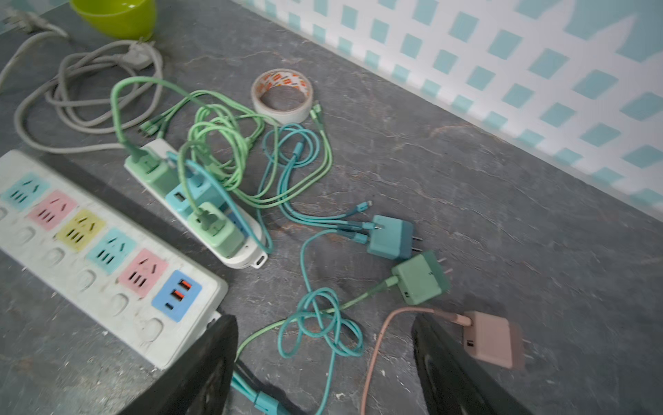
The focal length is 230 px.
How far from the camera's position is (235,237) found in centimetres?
21.6

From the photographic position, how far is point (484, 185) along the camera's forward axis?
33.5 cm

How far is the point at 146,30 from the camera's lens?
0.385 metres

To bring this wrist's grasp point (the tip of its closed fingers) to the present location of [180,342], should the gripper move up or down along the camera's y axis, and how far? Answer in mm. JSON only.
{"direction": "down", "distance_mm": 68}

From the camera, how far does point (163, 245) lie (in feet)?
0.793

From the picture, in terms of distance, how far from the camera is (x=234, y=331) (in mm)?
91

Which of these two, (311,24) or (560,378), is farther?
(311,24)

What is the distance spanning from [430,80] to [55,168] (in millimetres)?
570

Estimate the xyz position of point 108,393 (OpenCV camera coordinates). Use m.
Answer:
(-0.200, 0.165, 0.213)

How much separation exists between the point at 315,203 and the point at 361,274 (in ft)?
0.328

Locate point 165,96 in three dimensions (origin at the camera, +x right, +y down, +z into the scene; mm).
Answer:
(-250, -151, 361)

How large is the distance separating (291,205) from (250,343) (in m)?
0.149

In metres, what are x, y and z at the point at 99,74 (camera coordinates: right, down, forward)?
(-0.363, -0.189, 0.371)

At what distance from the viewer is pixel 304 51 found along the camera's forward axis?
423 mm

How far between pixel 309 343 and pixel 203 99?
35.9 centimetres

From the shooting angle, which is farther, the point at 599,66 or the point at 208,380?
the point at 599,66

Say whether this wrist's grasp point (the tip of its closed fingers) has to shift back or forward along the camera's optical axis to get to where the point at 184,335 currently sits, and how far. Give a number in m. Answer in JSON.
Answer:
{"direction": "forward", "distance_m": 0.115}

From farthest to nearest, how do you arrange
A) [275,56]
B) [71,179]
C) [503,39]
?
1. [275,56]
2. [503,39]
3. [71,179]

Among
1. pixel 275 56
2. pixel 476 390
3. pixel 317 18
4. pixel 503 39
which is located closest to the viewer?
pixel 476 390

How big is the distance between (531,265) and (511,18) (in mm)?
303

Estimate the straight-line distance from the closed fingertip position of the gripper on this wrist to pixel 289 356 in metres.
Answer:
0.170

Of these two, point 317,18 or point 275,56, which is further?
point 317,18

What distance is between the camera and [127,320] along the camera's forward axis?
212 millimetres

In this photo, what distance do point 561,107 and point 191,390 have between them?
20.16 inches

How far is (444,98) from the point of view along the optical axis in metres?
0.425

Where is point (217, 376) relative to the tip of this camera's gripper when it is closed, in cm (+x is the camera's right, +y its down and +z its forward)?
(-3.8, 0.5, -1.7)

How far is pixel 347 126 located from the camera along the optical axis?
36.2 centimetres
